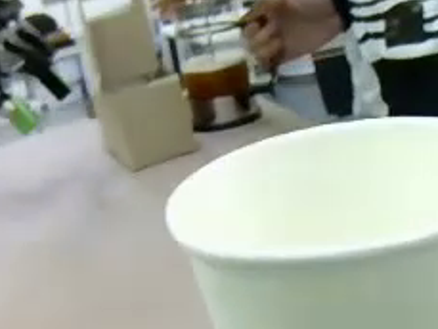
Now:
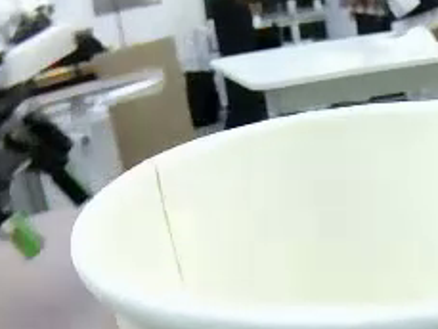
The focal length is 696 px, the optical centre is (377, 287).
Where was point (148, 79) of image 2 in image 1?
[118, 1]
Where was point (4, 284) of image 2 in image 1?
out of view
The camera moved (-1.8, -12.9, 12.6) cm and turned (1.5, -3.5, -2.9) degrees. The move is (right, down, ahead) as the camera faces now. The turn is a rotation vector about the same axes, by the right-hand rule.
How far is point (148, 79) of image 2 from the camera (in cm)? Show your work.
Match in image 1: (118, 1)
Lens distortion: too large to triangulate
Depth by eye ≈ 63.6 cm
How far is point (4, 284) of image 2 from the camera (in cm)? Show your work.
Match in image 1: out of view, so can't triangulate
Depth by eye ≈ 70.6 cm
